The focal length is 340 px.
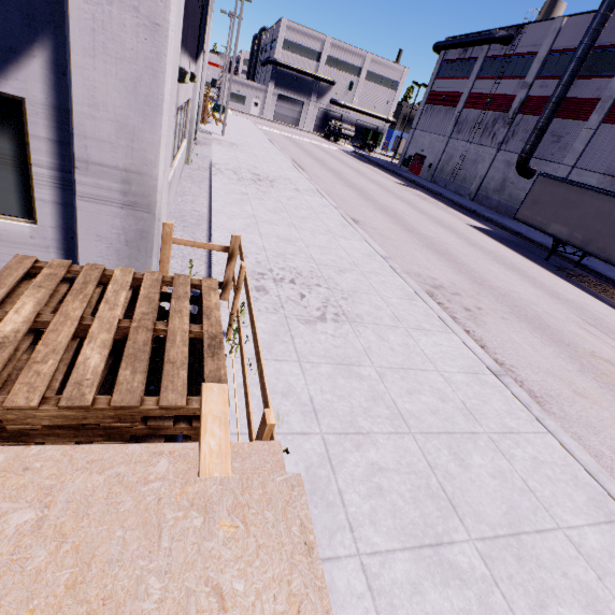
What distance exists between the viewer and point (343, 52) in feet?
198

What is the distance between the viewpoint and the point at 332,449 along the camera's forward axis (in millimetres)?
3897

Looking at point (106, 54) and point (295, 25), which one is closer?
point (106, 54)

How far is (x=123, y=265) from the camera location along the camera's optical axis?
4701 millimetres

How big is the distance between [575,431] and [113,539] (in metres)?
7.24

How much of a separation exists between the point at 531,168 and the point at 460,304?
25.8 meters

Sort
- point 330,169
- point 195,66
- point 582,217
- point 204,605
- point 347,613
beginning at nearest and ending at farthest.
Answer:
point 204,605 < point 347,613 < point 195,66 < point 582,217 < point 330,169

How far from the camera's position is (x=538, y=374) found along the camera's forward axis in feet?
24.3

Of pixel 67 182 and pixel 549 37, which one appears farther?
pixel 549 37

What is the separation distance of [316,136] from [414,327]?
63.8 m

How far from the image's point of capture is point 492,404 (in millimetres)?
5522

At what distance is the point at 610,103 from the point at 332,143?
128 feet

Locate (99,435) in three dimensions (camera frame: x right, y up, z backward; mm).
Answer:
(-1464, -900, -2410)

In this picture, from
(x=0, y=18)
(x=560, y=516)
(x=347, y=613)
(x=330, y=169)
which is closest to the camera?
(x=347, y=613)

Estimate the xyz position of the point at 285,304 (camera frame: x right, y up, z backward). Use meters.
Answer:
(-0.41, 0.06, -6.36)

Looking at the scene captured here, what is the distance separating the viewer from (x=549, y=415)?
244 inches

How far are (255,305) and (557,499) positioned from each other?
4.91 metres

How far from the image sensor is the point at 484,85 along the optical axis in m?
34.6

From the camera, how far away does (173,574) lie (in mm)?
1187

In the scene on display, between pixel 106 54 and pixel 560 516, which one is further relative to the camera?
pixel 560 516

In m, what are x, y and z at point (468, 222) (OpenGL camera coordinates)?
(10.80, 5.78, -23.25)

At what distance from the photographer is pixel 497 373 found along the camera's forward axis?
20.9 ft

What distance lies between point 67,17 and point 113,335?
3.21m
